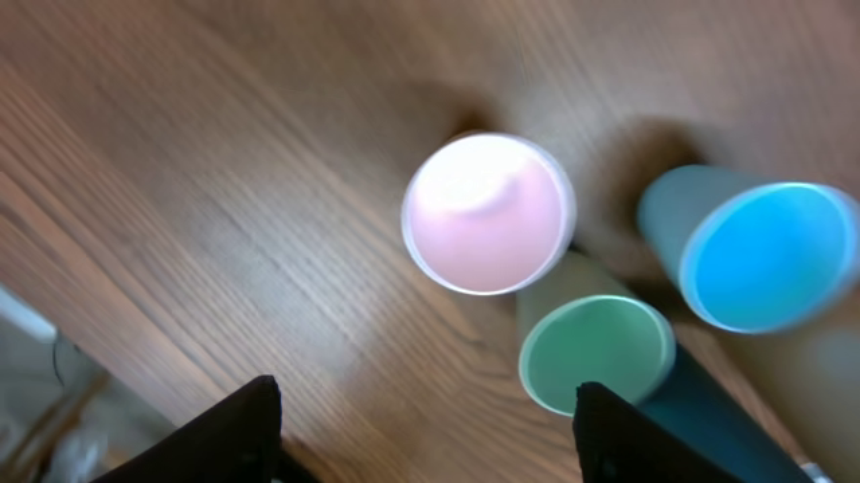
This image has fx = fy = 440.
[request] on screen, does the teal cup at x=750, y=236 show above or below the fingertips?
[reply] above
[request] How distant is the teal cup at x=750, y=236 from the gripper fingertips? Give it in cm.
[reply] 21.9
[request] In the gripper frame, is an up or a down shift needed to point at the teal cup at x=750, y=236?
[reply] down
